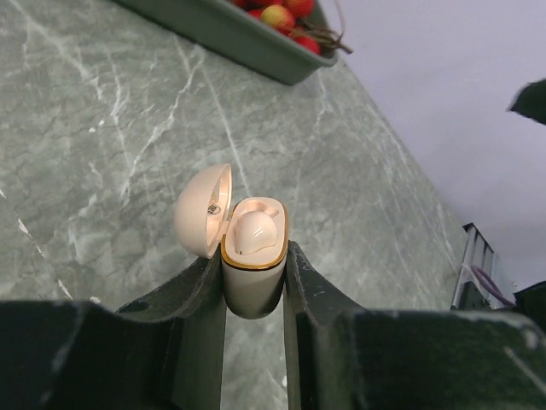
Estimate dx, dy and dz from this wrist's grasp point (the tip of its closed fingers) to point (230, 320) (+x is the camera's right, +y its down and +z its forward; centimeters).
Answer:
(-2.3, 6.2, 8.6)

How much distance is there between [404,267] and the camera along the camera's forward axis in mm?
419

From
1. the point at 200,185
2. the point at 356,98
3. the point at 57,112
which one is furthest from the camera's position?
the point at 356,98

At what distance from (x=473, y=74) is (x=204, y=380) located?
2.162 ft

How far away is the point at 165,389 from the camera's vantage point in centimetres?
6.4

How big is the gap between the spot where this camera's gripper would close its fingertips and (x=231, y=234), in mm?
36

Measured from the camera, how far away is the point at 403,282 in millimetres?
402

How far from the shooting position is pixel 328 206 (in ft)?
1.23

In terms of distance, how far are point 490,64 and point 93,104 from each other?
60.3cm

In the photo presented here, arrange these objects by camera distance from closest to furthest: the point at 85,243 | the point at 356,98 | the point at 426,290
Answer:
the point at 85,243 < the point at 426,290 < the point at 356,98

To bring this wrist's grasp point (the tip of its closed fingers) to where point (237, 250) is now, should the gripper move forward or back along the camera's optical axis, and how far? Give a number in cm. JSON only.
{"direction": "back", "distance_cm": 4.1}

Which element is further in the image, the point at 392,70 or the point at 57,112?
the point at 392,70

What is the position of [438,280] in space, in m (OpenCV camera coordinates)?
(0.231, 0.102, 0.462)

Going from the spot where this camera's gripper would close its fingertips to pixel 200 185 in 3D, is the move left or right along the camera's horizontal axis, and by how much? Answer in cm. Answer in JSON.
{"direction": "left", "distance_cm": 1.8}

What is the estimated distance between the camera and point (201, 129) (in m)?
0.30

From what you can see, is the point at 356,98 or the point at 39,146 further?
the point at 356,98

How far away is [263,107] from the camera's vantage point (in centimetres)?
38.5

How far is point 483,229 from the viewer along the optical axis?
65.0 cm

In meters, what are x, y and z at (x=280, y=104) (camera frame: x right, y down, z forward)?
(0.010, -0.126, 0.411)

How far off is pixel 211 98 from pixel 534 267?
66.7 cm

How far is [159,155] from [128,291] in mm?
110

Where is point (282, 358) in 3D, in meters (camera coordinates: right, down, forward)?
(0.008, 0.112, 0.248)

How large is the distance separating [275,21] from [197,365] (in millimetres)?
390

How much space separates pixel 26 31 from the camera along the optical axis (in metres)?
0.24

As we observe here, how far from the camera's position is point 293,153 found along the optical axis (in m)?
0.38

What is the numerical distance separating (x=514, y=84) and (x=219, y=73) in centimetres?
49.1
